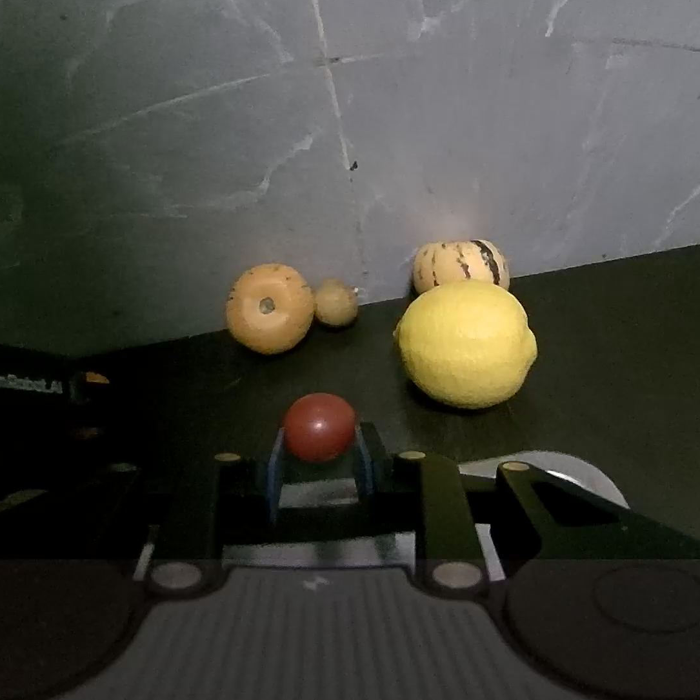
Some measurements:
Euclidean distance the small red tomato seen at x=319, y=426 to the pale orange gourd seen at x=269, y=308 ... 10.0 cm
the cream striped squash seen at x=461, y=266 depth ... 21.6 cm
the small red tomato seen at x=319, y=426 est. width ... 2.4 cm
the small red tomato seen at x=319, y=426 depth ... 15.1 cm
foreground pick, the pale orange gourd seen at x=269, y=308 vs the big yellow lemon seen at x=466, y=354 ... The big yellow lemon
